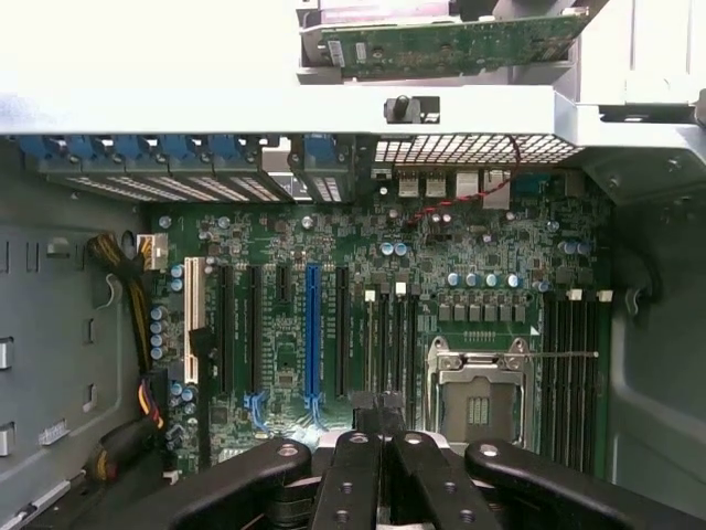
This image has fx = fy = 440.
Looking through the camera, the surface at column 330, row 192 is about 255 millimetres away.
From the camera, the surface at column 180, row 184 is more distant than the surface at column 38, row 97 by 77 millimetres.
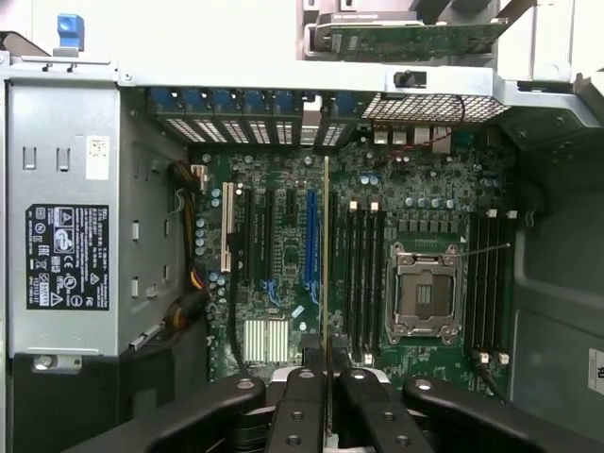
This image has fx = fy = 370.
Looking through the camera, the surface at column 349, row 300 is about 370 millimetres away.
